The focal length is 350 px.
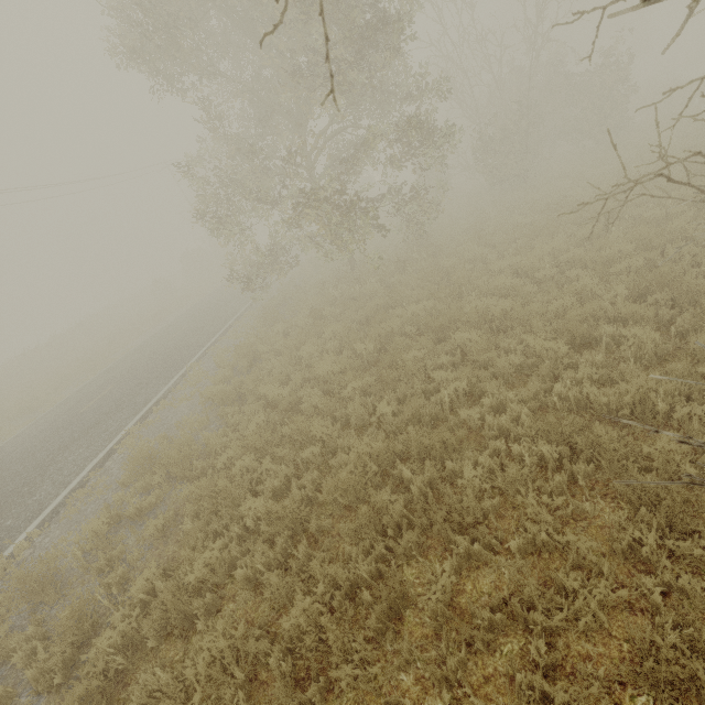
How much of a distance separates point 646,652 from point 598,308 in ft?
17.5

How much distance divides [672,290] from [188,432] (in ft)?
35.2

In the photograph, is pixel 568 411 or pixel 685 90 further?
pixel 685 90

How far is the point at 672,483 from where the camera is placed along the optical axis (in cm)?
213

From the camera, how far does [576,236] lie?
10336mm

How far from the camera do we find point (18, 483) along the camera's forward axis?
9266mm

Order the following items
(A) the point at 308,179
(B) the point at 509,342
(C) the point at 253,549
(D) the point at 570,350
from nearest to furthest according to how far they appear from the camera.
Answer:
(C) the point at 253,549
(D) the point at 570,350
(B) the point at 509,342
(A) the point at 308,179

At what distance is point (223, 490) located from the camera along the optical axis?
570 cm

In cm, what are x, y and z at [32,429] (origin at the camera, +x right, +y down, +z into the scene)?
(-1199, 287, 1321)

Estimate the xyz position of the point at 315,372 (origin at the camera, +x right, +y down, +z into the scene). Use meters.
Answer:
(-0.87, 0.48, 8.33)

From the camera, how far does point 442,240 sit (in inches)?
576

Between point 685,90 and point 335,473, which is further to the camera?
point 685,90

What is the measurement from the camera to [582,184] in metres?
14.6

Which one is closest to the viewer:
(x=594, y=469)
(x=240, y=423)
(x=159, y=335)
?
(x=594, y=469)

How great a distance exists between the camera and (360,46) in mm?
9508

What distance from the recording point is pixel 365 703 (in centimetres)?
302

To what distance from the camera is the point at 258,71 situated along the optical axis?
46.0 feet

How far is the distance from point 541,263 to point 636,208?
428 cm

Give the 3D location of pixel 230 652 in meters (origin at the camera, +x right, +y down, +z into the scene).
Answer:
(-1.38, 3.39, 3.98)

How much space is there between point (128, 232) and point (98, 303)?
17.3 metres

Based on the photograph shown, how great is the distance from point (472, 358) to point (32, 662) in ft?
24.8

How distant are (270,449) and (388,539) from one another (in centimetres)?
301

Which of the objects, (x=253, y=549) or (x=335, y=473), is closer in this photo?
(x=253, y=549)
